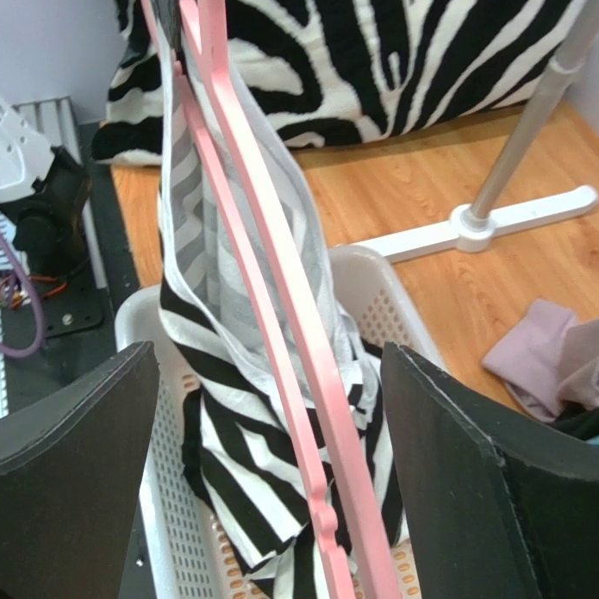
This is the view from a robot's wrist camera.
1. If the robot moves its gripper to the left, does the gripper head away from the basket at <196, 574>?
No.
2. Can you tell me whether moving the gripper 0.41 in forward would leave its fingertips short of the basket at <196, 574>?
Yes.
